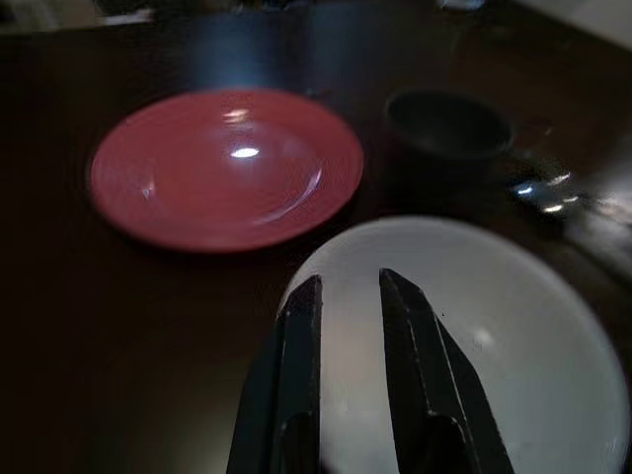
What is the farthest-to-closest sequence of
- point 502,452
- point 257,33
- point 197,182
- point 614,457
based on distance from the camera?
point 257,33 > point 197,182 > point 614,457 > point 502,452

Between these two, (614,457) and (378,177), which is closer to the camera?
(614,457)

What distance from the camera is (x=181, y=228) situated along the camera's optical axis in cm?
26.0

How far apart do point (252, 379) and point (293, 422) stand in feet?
0.043

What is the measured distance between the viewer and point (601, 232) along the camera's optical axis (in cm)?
30.3

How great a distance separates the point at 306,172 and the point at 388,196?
6.8 cm

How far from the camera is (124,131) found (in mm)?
323

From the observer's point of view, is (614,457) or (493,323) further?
(493,323)

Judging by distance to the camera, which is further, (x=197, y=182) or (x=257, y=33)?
(x=257, y=33)

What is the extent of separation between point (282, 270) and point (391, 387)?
0.564 ft

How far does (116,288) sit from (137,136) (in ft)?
0.482

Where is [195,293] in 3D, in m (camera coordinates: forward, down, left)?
(0.235, 0.034, 0.073)

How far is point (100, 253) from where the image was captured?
25.1cm

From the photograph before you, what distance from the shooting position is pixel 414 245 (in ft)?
0.736

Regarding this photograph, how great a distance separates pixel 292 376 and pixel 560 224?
0.992 ft

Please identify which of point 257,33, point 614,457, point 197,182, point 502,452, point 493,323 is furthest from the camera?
point 257,33

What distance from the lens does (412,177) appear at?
0.946 feet

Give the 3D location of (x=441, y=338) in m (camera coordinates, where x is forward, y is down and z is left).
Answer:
(0.078, 0.020, -0.024)

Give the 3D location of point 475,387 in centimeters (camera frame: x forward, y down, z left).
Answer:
(7.0, 2.7, -2.7)

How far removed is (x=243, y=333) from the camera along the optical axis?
0.219 meters

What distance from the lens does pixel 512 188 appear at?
0.326m

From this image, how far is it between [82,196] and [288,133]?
6.71 inches

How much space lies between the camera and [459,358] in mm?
75
